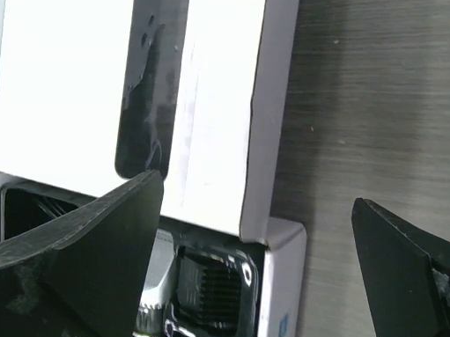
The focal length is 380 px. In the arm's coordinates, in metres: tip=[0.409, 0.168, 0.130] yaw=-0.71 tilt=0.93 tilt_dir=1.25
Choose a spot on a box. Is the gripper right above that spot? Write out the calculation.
Box: pixel (40, 40)
Spot straight below the gripper: (333, 181)
Error right in the picture: about -0.207 m
Error up in the picture: about 0.101 m
Picture right, in the arm's axes = (cos(yaw), sin(yaw)) = (cos(-0.71), sin(-0.71)) = (0.758, -0.652)
Picture up, in the arm's axes = (-sin(yaw), cos(yaw)) = (0.652, 0.758)
Move = error right * picture right + error up * picture up = -0.207 * (0.758, -0.652) + 0.101 * (0.652, 0.758) = (-0.091, 0.212) m
Target = tip + move = (0.409, 0.168) + (-0.091, 0.212) = (0.318, 0.380) m
Distance to move = sqrt((-0.091)^2 + 0.212^2) = 0.231 m
Lined up (within 0.02 m)? 0.231 >= 0.02, so no
